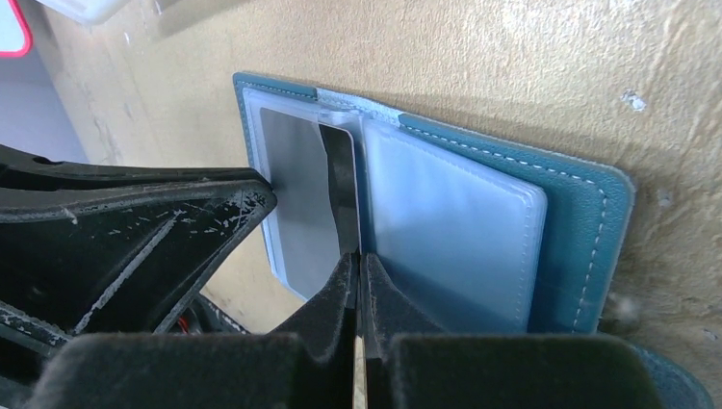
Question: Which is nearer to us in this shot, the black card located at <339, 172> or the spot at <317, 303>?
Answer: spot at <317, 303>

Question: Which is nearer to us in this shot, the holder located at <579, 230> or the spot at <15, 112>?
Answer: holder located at <579, 230>

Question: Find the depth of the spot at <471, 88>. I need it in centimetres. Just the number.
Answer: 10.0

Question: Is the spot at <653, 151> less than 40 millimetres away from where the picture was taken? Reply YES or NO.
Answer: NO

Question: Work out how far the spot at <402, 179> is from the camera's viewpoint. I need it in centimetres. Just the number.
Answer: 11.6

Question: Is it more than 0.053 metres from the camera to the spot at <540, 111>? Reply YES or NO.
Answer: YES

